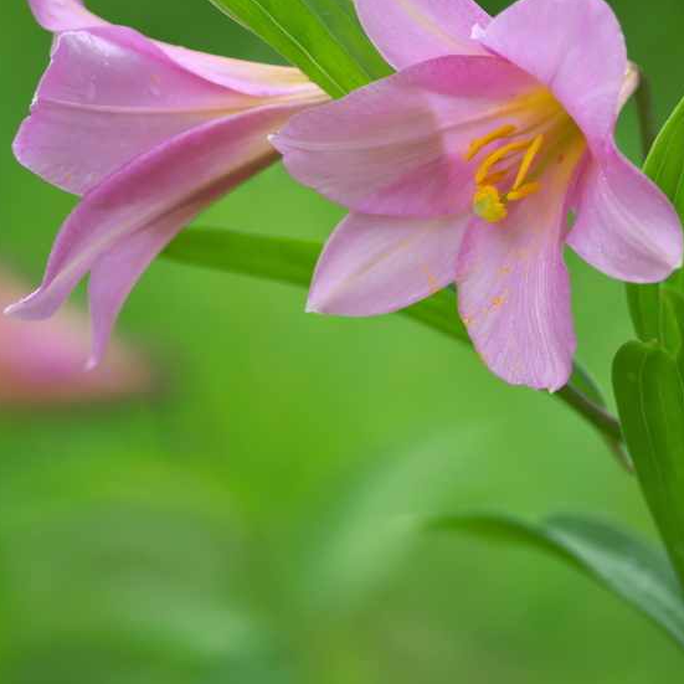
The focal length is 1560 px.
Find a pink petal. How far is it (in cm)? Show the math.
Pixel: (150, 211)
Edges: (20, 318), (310, 102)
Size in the image = √((310 - 20)² + (318 - 102)²) = 362 px
Physical size ≈ 5.4 cm
Distance from the camera = focal length · physical size / size in the image = 1560 · 5.4 / 362 = 23.3 cm
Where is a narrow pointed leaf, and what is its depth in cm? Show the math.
Pixel: (301, 273)
Edges: (183, 231), (602, 396)
Size in the image = √((602 - 183)² + (396 - 231)²) = 450 px
Physical size ≈ 7.2 cm
Distance from the camera = focal length · physical size / size in the image = 1560 · 7.2 / 450 = 25.0 cm
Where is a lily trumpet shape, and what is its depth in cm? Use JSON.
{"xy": [482, 164], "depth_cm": 24.5}
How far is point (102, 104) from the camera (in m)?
0.23
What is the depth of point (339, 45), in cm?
22.8
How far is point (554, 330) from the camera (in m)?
0.22
